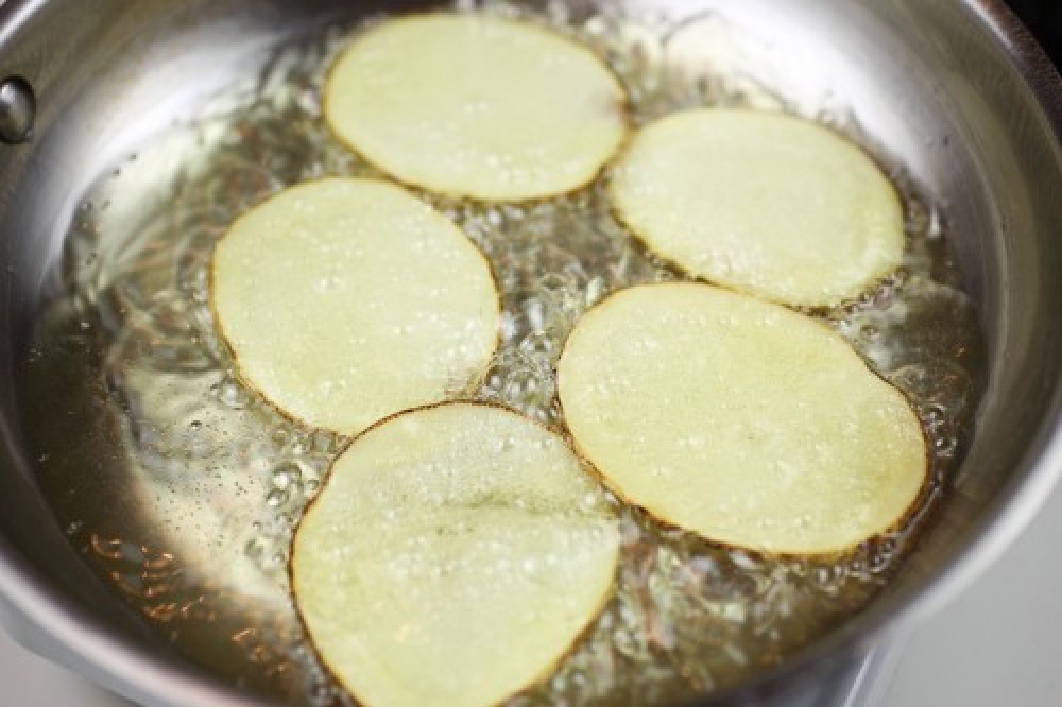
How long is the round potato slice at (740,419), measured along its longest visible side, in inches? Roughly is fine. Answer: Maybe 3 in.
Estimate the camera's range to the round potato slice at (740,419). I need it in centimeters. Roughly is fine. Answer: Approximately 37 cm.
